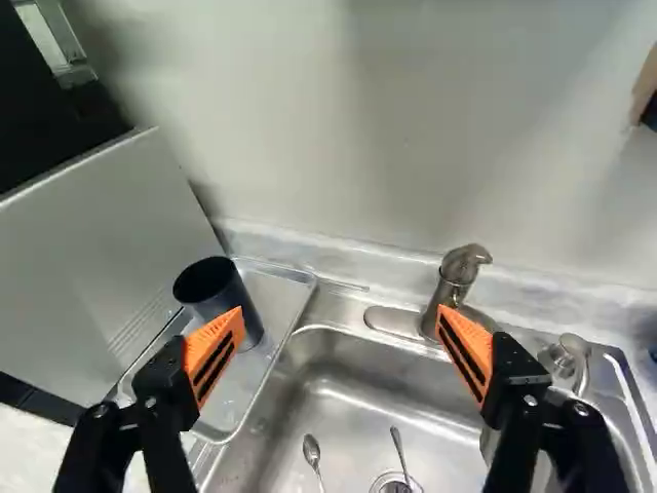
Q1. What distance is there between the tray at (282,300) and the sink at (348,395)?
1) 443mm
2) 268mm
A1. 2)

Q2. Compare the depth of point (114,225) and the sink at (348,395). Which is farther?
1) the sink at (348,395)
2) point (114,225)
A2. 1)

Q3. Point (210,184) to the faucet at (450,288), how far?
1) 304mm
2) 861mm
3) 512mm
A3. 3)

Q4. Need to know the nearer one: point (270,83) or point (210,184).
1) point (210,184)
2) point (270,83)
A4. 2)

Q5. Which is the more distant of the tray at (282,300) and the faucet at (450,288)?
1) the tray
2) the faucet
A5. 1)

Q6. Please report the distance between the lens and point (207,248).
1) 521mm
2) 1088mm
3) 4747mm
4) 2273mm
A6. 1)

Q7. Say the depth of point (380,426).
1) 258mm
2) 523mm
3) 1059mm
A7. 2)

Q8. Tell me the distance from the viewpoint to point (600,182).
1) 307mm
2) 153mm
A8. 1)

